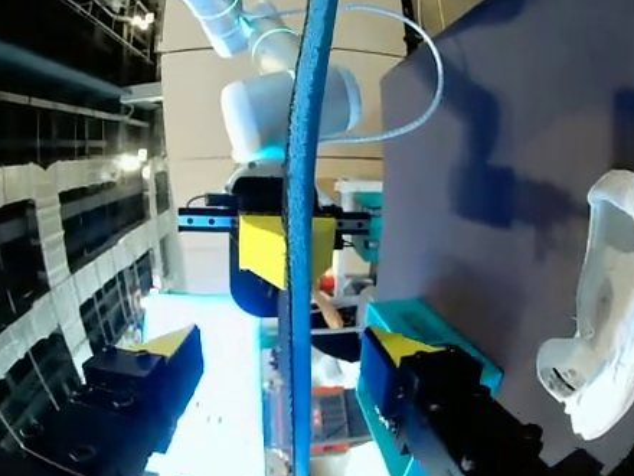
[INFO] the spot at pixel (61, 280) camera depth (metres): 4.28
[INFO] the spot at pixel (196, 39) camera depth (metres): 1.62
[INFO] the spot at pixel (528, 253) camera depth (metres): 0.39
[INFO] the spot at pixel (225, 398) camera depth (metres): 1.33
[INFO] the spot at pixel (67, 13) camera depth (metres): 3.34
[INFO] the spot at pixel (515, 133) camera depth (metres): 0.39
